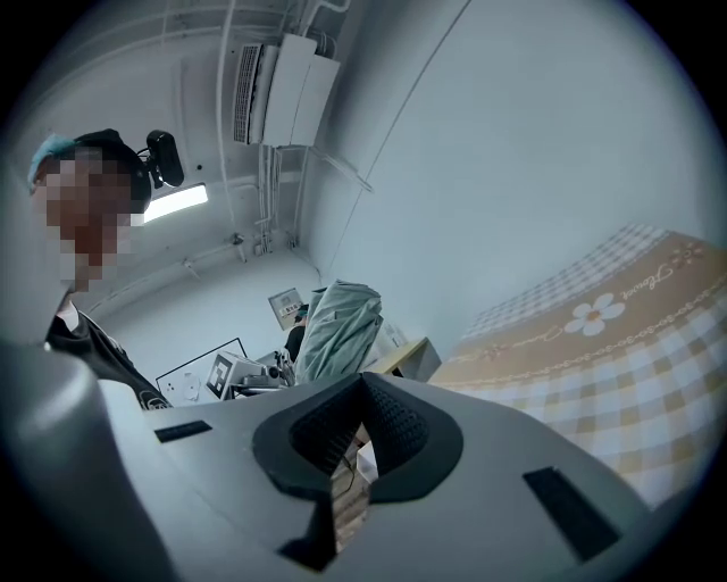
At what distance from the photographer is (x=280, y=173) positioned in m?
1.774

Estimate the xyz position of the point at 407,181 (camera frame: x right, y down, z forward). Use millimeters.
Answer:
(321, -780, 1106)

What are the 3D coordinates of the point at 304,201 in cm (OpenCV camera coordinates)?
(-85.9, -128.9, 231.2)

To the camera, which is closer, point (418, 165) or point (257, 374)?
point (257, 374)

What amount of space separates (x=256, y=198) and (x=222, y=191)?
48.7cm

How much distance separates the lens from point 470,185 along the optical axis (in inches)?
31.67

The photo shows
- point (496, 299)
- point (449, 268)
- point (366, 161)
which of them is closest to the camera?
point (496, 299)

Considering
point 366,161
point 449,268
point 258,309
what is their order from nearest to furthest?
point 449,268
point 366,161
point 258,309

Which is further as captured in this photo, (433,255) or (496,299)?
(433,255)

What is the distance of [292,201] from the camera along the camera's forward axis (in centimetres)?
237.3

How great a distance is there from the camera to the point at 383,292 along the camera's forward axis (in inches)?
70.51

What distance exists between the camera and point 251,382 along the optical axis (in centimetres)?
18.8

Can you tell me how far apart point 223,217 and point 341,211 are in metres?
1.757

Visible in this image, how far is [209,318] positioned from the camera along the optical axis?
76.77 inches

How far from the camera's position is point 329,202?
190.2cm

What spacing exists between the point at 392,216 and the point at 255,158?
1.895 metres

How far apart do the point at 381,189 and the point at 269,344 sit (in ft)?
7.676

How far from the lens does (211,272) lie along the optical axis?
221.4cm

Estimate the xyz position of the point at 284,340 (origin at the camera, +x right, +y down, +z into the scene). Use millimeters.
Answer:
(-1125, 742, 2282)

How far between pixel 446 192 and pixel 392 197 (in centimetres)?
45.7

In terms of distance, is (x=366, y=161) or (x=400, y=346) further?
(x=400, y=346)

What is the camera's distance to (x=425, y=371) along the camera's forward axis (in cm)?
170.0

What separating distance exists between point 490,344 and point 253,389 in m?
0.757
